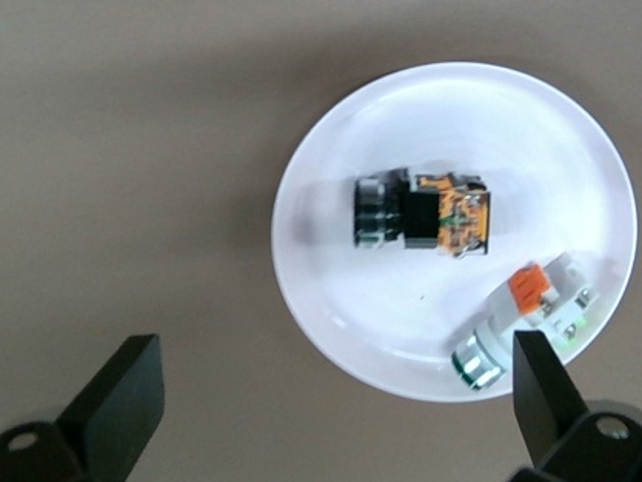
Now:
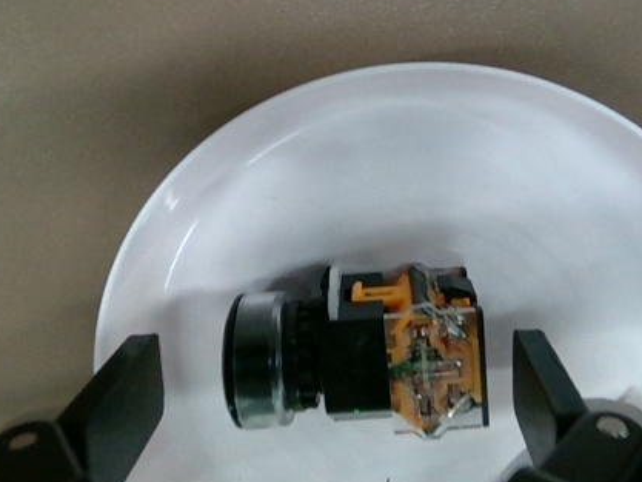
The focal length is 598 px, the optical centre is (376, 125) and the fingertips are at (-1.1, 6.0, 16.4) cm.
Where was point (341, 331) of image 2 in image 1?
[416, 198]
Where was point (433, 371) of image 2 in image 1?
[461, 223]
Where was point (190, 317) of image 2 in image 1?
[323, 193]
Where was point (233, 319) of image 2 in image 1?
[357, 191]
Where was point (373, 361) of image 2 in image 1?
[431, 215]
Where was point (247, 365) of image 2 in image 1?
[365, 215]
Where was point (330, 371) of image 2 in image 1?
[409, 219]
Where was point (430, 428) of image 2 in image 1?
[456, 254]
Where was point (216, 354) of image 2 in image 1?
[341, 210]
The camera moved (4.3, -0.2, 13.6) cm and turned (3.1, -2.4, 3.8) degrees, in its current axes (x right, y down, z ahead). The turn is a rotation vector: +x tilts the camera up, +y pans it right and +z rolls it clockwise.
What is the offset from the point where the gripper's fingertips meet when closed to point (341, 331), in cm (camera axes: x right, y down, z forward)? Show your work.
In image 1: (416, 198)
Lens distortion: small
With the camera's turn undone = (416, 198) rotated by (-3.1, 2.4, -3.8) degrees = (448, 228)
Parallax in x = 448 - 341 = 107 px
Pixels from centre = 448 - 376 = 72 px
Depth = (focal length * move right - pixels from centre * move ahead) / parallax = (598 * 4.3 - 72 * 13.6) / 107 = (2571.4 - 979.2) / 107 = 1592.2 / 107 = 14.9 cm
Right of the camera = (x - centre x) * depth / focal length = (341 - 376) * 14.9 / 598 = -0.9 cm
Down from the camera = (y - centre y) * depth / focal length = (331 - 125) * 14.9 / 598 = 5.1 cm
Offset = (right, down, depth) - fingertips = (-0.9, 5.1, 14.9) - (-1.1, 6.0, 16.4) = (0.2, -0.9, -1.5) cm
If I closed now, would that point be between the fingertips? yes
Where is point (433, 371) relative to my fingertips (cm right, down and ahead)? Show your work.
In image 1: (461, 223)
Lens distortion: small
With the camera's turn undone = (461, 223) rotated by (-3.1, 2.4, -3.8) degrees = (495, 251)
Parallax in y = 251 - 371 = -120 px
Pixels from centre = 251 - 125 = 126 px
Depth = (focal length * move down - pixels from centre * move ahead) / parallax = (598 * (-0.2) - 126 * 13.6) / (-120) = (-119.6 - 1713.6) / (-120) = -1833.2 / (-120) = 15.3 cm
Right of the camera = (x - centre x) * depth / focal length = (433 - 376) * 15.3 / 598 = 1.5 cm
Down from the camera = (y - centre y) * depth / focal length = (371 - 125) * 15.3 / 598 = 6.3 cm
Offset = (right, down, depth) - fingertips = (1.5, 6.3, 15.3) - (-1.1, 6.0, 16.4) = (2.6, 0.3, -1.1) cm
If I closed now, would that point be between the fingertips? maybe
